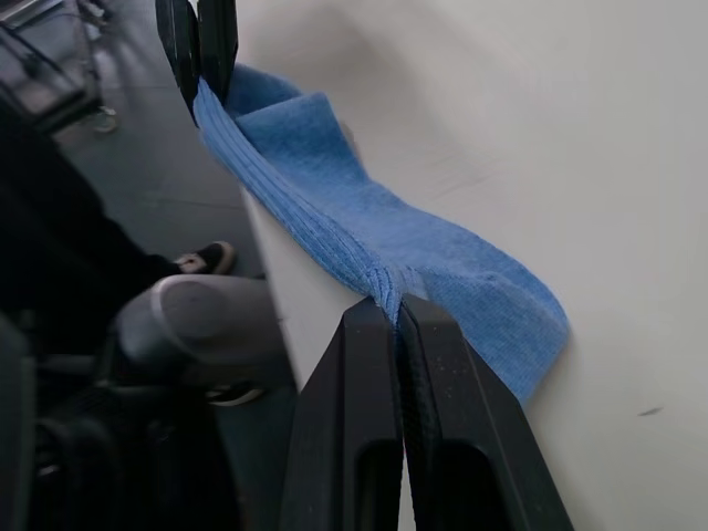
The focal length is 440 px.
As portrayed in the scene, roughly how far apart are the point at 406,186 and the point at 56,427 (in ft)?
0.752

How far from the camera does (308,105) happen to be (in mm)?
198

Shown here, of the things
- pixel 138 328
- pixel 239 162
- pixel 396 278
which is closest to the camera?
pixel 396 278

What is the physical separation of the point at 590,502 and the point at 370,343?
0.095 meters

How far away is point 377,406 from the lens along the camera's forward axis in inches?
2.39

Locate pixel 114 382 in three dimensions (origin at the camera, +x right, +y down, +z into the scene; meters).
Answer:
(-0.169, 0.084, 0.300)

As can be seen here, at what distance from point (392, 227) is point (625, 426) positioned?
3.88 inches

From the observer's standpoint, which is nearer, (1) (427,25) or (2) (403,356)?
(2) (403,356)

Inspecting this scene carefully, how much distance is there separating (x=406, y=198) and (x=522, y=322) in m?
0.074

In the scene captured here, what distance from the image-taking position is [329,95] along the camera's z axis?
0.746 ft

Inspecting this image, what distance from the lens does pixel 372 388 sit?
6.3 centimetres

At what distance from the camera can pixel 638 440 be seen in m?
0.122

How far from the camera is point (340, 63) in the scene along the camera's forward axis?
0.775 ft

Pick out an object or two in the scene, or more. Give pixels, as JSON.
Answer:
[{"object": "light blue sock", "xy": [364, 227]}]

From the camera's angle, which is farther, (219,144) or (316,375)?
(219,144)

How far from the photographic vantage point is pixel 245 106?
209mm

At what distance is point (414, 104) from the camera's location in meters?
0.207

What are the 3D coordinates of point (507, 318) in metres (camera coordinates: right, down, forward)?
(0.048, 0.017, 0.135)
